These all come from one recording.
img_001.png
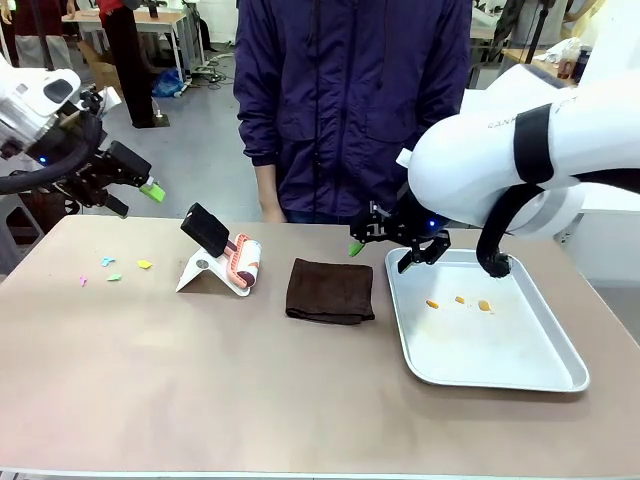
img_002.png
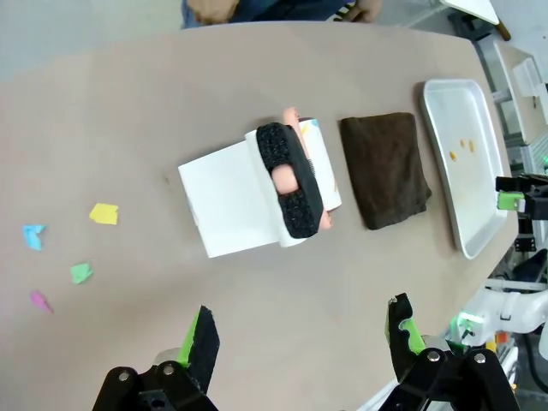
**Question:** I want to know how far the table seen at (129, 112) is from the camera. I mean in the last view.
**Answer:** ~29.1 centimetres

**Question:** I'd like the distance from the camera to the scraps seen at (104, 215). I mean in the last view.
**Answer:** ~27.7 centimetres

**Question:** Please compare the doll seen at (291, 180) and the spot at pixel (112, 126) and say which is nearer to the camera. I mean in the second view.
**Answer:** the doll seen at (291, 180)

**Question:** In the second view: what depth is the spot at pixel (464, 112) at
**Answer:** ~59.6 centimetres

